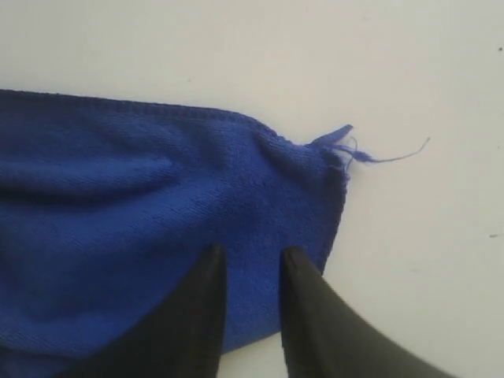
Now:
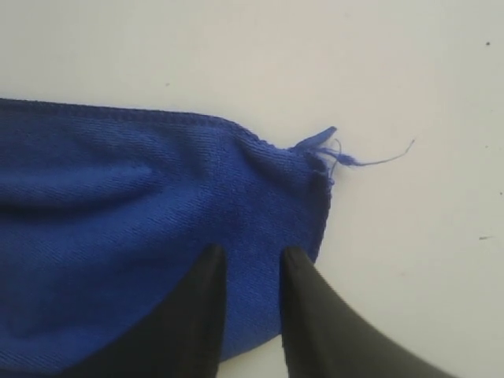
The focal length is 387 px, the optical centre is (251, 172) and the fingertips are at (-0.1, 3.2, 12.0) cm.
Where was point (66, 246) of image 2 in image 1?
[88, 233]
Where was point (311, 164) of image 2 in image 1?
[327, 159]
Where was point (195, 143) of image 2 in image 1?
[215, 137]
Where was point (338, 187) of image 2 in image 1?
[353, 182]
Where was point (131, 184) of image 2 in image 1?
[152, 175]
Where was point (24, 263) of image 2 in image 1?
[46, 247]
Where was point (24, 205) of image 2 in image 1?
[48, 193]
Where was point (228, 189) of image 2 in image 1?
[247, 182]
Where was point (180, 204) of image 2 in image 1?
[199, 195]
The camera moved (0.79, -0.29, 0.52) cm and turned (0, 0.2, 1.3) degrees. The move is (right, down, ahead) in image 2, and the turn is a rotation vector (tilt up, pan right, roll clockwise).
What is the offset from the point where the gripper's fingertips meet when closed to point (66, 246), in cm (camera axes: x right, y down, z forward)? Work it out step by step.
Match in image 1: (88, 233)
Lens distortion: small
Corrected for the turn = (88, 233) rotated by (0, -0.2, -1.3) degrees = (88, 237)
Disparity in x = 88 − 66 = 22 px
Pixels from centre = 88 − 251 = -163 px
Depth = (focal length × move right − pixels from centre × move ahead) / disparity = (387 × 0.79 − (-163) × 0.52) / 22 = (305.73 − (-84.76)) / 22 = 390.49 / 22 = 17.7 cm
Right of the camera = (x − centre x) × depth / focal length = (66 − 251) × 17.7 / 387 = -8.5 cm
Down from the camera = (y − centre y) × depth / focal length = (246 − 172) × 17.7 / 387 = 3.4 cm
From the fingertips = (right, down, depth) − fingertips = (-8.5, 3.4, 17.7) − (-0.1, 3.2, 12.0) = (-8.4, 0.2, 5.7) cm
If I closed now, would that point be between the fingertips? no
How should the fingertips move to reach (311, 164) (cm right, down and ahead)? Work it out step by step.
Match in image 1: (327, 159)
Lens distortion: small
Corrected for the turn = (327, 159) rotated by (0, -0.2, -1.3) degrees = (325, 157)
Disparity in x = 325 − 311 = 14 px
Pixels from centre = 325 − 251 = 74 px
Depth = (focal length × move right − pixels from centre × move ahead) / disparity = (387 × 0.79 − 74 × 0.52) / 14 = (305.73 − 38.48) / 14 = 267.25 / 14 = 19.1 cm
Right of the camera = (x − centre x) × depth / focal length = (311 − 251) × 19.1 / 387 = 3.0 cm
Down from the camera = (y − centre y) × depth / focal length = (164 − 172) × 19.1 / 387 = -0.4 cm
From the fingertips = (right, down, depth) − fingertips = (3.0, -0.4, 19.1) − (-0.1, 3.2, 12.0) = (3.1, -3.6, 7.1) cm
If I closed now, would that point be between the fingertips? no
